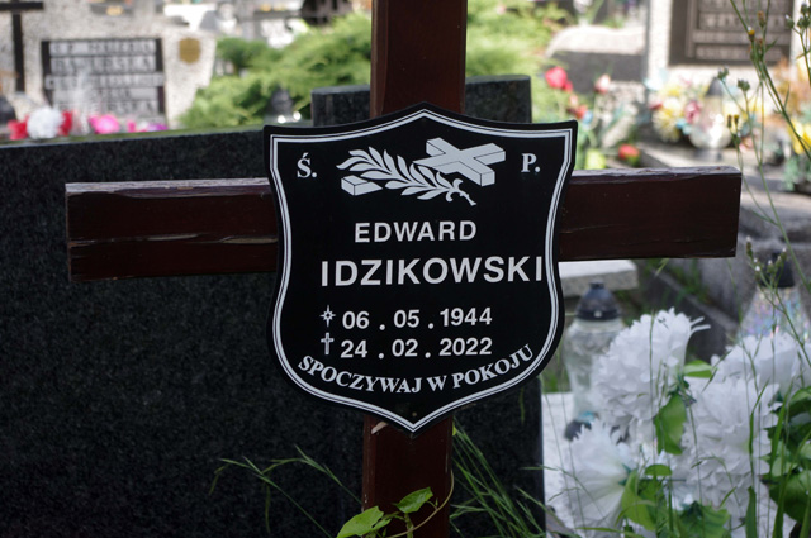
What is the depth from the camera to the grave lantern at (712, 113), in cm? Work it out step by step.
Edges: (724, 89), (698, 153)
Physical size across the view ~ 19.7 cm
Apparent size = sqrt((724 - 698)**2 + (153 - 89)**2) = 69 px
Focal length ~ 1840 px
Depth = focal length * physical size / apparent size = 1840 * 19.7 / 69 = 525.3 cm
